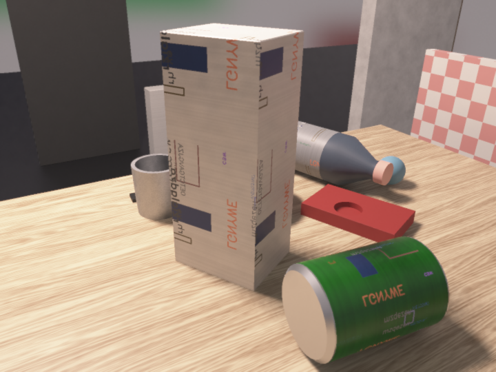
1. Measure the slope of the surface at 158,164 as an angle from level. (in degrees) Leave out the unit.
88
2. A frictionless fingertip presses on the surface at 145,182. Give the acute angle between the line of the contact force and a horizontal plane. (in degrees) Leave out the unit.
2
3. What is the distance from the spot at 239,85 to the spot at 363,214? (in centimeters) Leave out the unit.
24.8
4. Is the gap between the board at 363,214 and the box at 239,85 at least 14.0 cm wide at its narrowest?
no
